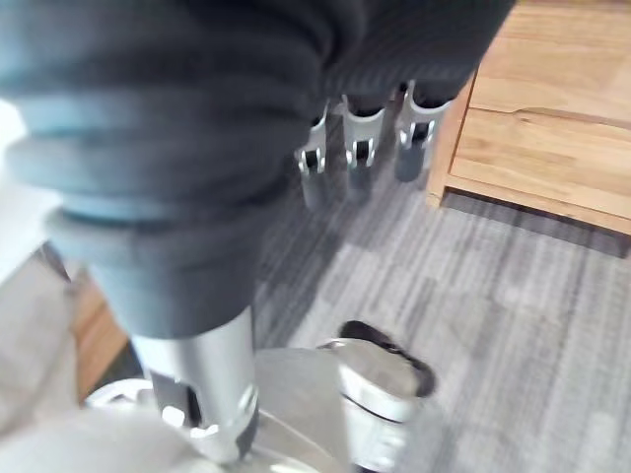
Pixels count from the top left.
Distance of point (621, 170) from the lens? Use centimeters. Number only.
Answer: 60.8
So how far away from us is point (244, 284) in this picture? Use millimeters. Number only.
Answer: 77
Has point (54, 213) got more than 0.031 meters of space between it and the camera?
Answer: yes
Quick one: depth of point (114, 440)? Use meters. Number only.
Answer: 0.129
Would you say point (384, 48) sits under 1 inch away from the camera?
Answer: no
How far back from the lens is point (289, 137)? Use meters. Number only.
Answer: 0.064
